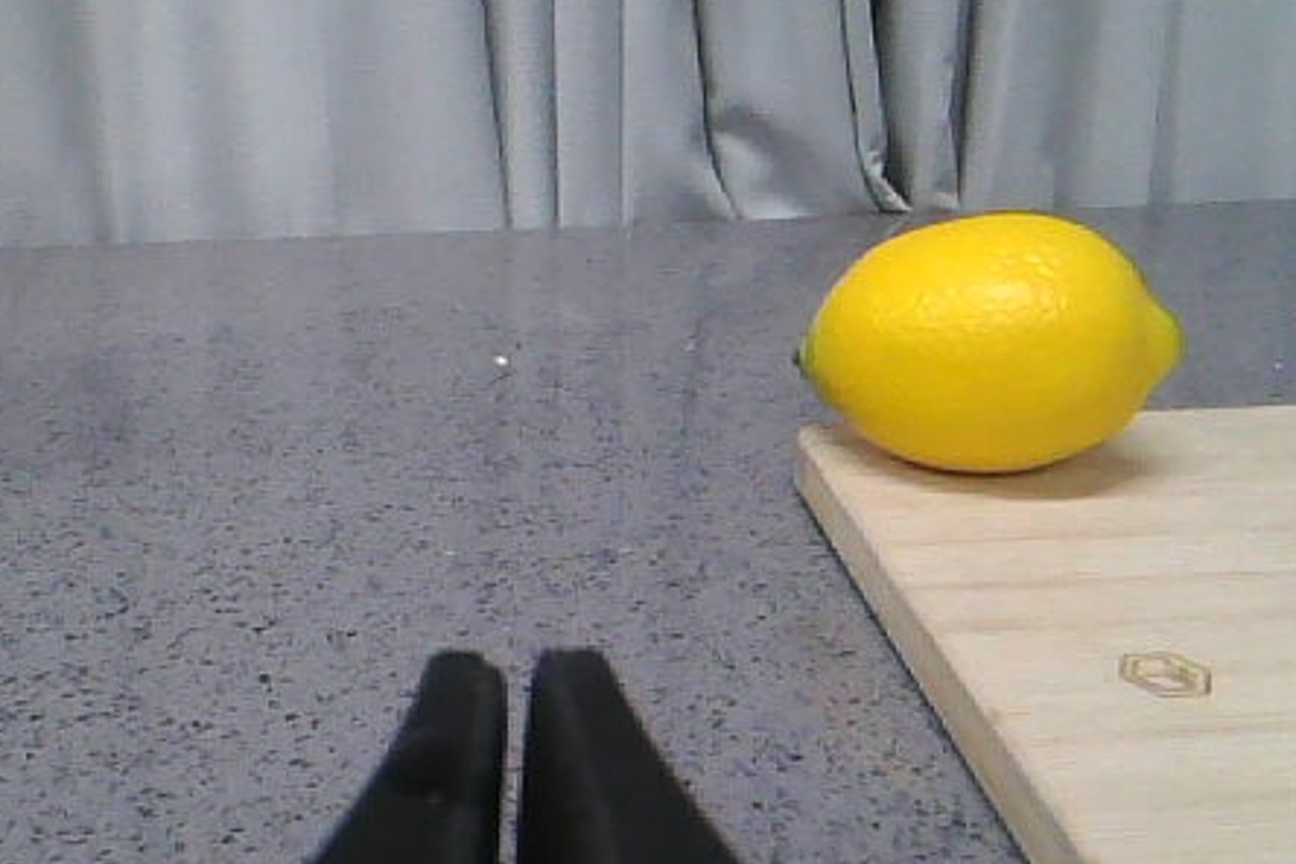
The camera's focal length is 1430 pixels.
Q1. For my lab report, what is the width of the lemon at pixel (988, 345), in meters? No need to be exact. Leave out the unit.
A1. 0.07

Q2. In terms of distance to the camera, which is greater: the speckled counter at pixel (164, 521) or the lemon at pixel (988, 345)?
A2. speckled counter

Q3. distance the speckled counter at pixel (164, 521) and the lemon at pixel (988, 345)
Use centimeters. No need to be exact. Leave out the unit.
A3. 23

